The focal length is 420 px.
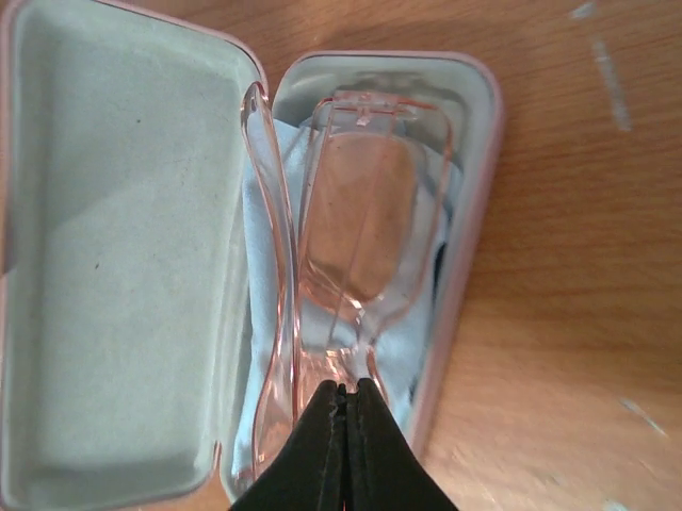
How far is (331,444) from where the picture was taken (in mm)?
65

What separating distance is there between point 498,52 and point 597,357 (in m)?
0.084

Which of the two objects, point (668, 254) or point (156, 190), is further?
point (156, 190)

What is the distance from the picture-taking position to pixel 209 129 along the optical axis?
0.459 ft

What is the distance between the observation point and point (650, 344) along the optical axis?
9.8cm

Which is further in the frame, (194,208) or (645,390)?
(194,208)

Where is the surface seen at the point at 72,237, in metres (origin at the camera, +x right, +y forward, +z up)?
(-0.081, 0.125, 0.005)

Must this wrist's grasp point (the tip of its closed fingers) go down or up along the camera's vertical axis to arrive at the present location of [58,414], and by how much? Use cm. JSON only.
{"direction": "down", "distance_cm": 2.0}

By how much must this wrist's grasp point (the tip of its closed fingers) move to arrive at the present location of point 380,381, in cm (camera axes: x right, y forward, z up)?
(1.1, 3.4, -0.7)

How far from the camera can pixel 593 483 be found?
10.6 centimetres

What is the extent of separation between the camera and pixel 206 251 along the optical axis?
0.478ft

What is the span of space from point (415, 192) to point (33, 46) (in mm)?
111

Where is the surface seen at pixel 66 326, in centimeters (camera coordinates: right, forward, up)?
(-8.6, 13.0, -2.3)

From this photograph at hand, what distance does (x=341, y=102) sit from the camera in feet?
0.399

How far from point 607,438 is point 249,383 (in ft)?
0.348

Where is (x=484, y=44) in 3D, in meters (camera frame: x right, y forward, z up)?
(0.039, 0.113, 0.057)

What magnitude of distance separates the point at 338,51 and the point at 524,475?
0.139 m

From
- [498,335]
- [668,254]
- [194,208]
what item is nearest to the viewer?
[668,254]

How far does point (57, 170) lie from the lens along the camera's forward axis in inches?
4.71

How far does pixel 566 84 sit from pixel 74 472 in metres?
0.195

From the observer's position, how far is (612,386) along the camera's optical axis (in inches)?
4.04

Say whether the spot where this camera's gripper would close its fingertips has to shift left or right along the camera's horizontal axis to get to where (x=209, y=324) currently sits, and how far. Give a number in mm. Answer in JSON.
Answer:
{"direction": "left", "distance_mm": 49}

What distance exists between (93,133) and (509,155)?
0.120m

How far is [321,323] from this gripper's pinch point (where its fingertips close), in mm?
39

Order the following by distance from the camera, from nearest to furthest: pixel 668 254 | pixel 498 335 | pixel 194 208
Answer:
pixel 668 254 → pixel 498 335 → pixel 194 208

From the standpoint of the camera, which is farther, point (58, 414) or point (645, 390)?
point (58, 414)

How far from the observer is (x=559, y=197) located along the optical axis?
106mm
